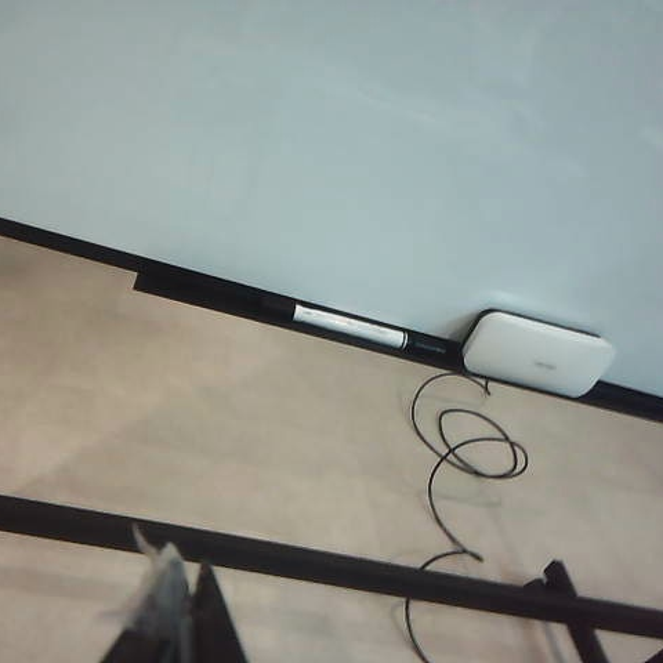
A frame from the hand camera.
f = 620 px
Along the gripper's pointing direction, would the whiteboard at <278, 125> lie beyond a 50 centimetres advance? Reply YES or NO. NO.
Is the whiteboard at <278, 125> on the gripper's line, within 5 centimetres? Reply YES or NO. YES.
